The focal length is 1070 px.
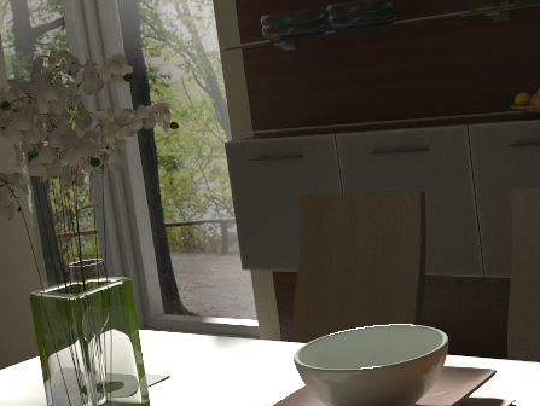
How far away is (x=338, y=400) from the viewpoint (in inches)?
60.0

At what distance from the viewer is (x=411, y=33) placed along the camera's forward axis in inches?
170

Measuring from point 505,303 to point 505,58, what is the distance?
99 centimetres

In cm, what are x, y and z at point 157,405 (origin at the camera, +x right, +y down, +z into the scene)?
(-19, 34, 184)

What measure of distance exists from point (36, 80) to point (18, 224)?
3803 millimetres

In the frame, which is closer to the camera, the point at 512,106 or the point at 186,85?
the point at 512,106

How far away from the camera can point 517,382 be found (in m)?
1.67

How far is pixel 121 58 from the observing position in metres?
1.56

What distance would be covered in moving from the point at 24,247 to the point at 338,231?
3.17m

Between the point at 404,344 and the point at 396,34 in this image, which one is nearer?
the point at 404,344

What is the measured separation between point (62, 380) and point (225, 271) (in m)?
3.90

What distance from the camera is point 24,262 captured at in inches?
212

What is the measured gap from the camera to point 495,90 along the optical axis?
412 cm

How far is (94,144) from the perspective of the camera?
1.53m

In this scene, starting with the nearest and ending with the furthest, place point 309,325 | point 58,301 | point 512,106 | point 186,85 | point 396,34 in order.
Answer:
point 58,301 < point 309,325 < point 512,106 < point 396,34 < point 186,85

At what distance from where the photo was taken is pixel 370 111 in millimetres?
4541

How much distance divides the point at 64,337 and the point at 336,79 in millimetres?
3162

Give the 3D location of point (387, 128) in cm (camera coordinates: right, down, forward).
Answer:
(46, -29, 416)

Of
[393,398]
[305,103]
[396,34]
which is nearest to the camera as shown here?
[393,398]

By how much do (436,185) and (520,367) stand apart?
226 centimetres

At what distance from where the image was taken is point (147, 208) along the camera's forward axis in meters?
5.83

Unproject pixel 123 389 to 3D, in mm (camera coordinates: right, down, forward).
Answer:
(-218, 281, 1643)

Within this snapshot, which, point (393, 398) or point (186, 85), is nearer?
point (393, 398)
